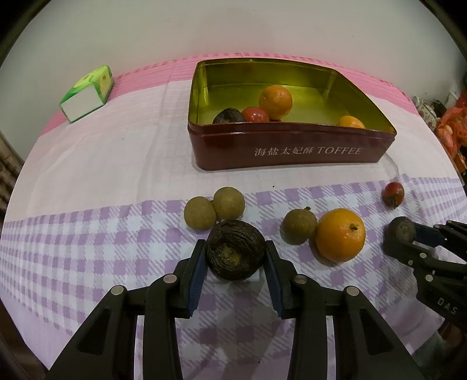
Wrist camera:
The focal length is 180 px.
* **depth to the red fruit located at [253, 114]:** 16.8cm
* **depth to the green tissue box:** 22.8cm
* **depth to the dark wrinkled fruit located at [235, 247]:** 10.5cm
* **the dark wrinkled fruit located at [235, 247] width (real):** 3.7cm
